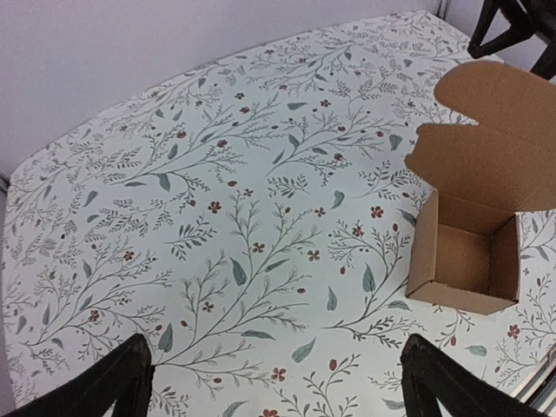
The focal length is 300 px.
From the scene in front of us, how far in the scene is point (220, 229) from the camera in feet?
1.14

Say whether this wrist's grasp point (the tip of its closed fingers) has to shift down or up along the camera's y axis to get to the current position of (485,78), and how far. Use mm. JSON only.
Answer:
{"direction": "up", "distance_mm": 133}

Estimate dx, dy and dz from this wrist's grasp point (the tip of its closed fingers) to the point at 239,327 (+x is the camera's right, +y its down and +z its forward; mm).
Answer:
(-38, 75, 195)

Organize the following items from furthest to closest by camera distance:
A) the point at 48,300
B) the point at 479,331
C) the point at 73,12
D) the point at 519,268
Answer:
the point at 73,12
the point at 48,300
the point at 479,331
the point at 519,268

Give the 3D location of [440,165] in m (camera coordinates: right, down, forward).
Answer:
(0.149, -0.034, 0.237)

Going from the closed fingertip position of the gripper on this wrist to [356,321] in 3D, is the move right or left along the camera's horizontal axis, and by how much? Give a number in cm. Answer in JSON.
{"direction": "right", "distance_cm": 8.2}

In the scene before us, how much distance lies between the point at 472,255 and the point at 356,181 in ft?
0.57

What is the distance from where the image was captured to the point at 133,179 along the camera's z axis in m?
0.40

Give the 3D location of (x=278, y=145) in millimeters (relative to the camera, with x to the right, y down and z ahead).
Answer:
(4, -81, 405)

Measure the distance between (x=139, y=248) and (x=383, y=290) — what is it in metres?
0.29

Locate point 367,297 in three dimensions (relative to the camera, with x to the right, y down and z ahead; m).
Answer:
(0.096, 0.099, 0.291)

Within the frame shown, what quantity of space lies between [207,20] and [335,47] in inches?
10.07

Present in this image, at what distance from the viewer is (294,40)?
1.819 feet

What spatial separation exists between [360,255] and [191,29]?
479mm

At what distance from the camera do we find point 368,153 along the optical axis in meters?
0.39

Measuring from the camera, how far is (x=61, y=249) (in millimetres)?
353

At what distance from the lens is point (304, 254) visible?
12.67 inches

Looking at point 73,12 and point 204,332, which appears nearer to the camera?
point 204,332

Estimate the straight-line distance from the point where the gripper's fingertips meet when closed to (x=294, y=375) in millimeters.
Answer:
202

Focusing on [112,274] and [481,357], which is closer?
[481,357]

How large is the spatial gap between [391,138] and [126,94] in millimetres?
485

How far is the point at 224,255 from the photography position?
1.082 ft

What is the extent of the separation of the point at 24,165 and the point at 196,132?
1.324 ft

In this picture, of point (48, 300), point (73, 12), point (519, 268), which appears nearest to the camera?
point (519, 268)

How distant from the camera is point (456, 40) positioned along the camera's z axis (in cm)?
54.1

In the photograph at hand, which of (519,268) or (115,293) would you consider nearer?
(519,268)

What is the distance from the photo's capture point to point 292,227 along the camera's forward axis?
341mm
